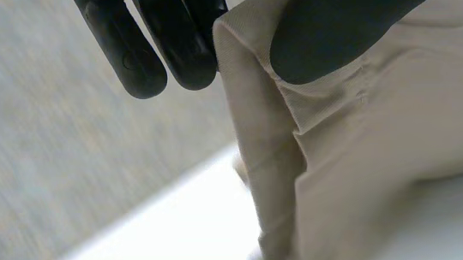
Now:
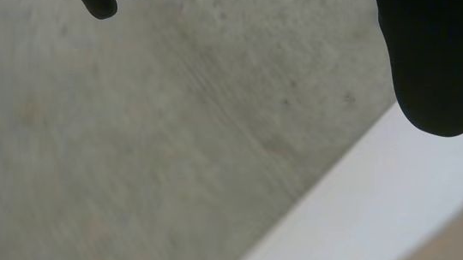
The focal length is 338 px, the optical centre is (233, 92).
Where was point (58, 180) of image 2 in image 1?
[73, 78]
